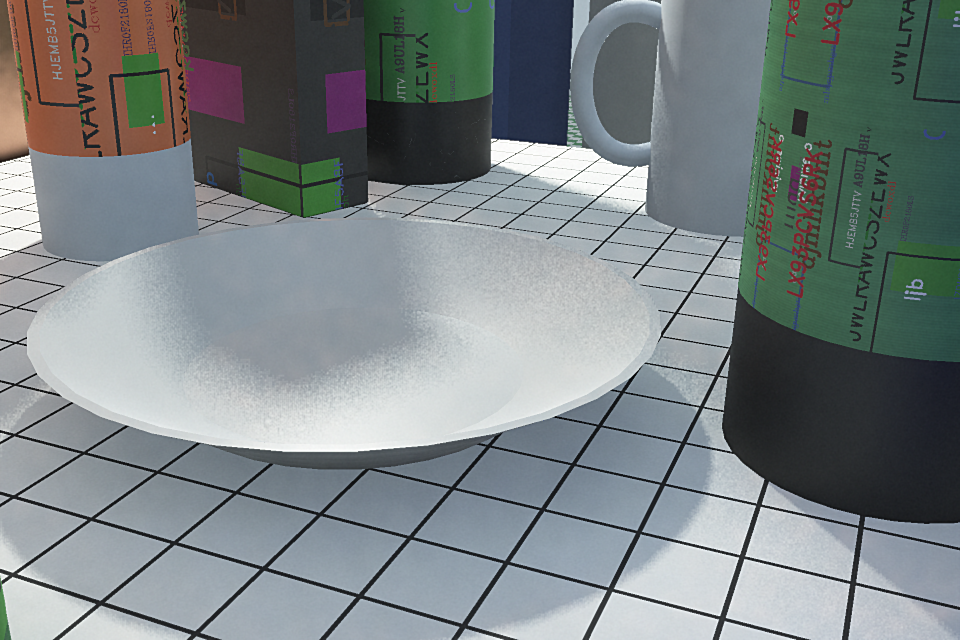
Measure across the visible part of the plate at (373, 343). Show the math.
Actual size ≈ 15.9 cm
Edge pixels: (27, 343), (656, 343)
Apparent size = 656 − 27 = 629 px
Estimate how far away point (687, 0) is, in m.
0.415
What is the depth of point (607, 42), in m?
2.850
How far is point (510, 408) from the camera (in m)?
0.272
